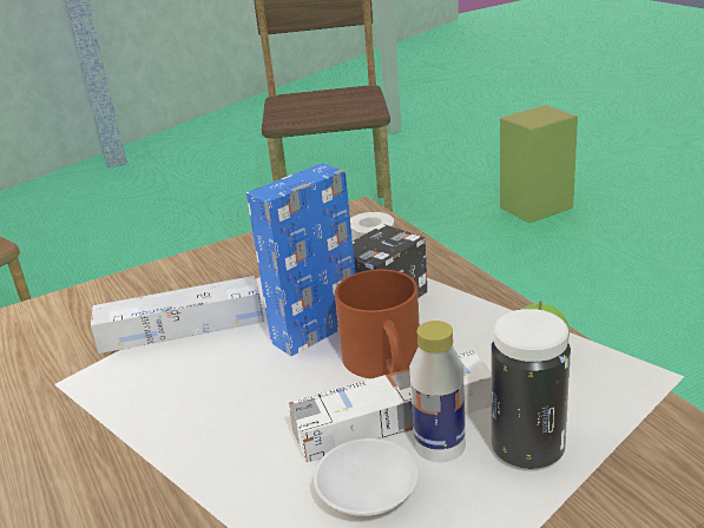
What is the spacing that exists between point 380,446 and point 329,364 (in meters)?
0.16

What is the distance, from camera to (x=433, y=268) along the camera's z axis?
40.27 inches

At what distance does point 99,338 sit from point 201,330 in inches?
4.47

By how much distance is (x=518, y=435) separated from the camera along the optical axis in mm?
674

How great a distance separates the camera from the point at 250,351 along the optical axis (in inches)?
35.09

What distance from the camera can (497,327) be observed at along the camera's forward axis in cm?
66.1

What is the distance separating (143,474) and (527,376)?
1.182ft

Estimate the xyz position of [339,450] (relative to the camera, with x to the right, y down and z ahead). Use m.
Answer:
(-0.012, 0.166, 0.710)

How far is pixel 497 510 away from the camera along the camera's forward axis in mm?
657

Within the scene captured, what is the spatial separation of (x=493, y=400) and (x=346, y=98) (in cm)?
234.5

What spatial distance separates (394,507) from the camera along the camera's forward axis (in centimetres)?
65.3

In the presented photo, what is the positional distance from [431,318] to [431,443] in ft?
0.77

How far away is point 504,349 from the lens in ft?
2.12

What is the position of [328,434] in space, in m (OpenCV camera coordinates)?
(-0.021, 0.154, 0.720)

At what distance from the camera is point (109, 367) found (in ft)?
2.92

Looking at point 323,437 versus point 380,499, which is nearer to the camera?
point 380,499

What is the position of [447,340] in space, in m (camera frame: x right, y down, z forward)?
(0.079, 0.063, 0.663)

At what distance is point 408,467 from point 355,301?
22.9cm

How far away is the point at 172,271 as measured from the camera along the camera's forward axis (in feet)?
3.53
